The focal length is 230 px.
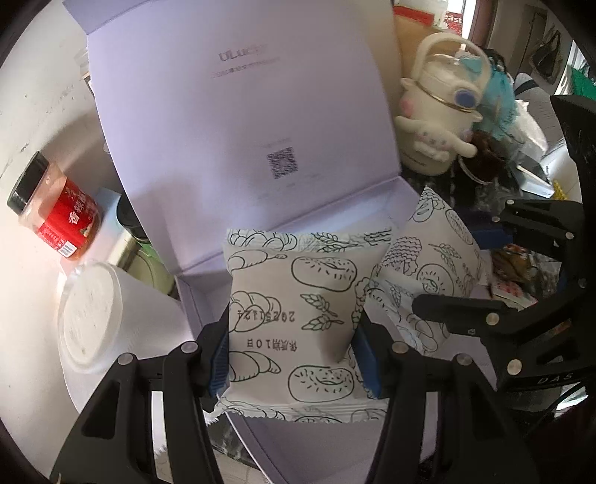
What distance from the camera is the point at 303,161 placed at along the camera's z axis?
0.165m

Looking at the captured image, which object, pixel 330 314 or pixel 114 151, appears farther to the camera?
pixel 114 151

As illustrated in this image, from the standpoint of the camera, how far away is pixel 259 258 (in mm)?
101

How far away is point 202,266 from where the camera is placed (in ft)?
0.552

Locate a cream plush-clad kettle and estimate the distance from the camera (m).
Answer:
(440, 108), 0.183 m

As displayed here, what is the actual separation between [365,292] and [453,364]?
0.051 m

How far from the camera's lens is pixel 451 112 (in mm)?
179

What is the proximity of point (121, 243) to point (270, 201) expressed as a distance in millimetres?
187

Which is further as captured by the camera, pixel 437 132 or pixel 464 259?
pixel 437 132

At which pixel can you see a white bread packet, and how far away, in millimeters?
(291, 298), 86 millimeters

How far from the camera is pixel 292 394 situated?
0.245ft

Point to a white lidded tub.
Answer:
[89,317]

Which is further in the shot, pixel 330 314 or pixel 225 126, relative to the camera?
pixel 225 126

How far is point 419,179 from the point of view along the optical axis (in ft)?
0.916

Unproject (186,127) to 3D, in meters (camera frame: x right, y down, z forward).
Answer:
(-0.072, -0.075, 0.127)

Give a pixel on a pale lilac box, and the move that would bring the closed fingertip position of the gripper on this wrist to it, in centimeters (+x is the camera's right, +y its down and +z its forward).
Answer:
[201,298], offset (-8.4, 1.7, 6.0)

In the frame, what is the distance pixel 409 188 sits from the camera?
0.198m

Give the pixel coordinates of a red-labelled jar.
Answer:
(56, 209)

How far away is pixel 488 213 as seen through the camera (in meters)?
0.253

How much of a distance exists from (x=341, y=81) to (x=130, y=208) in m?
0.211

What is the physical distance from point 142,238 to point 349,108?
0.209 metres

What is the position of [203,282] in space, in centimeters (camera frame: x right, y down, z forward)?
(-7.8, 3.5, 18.3)
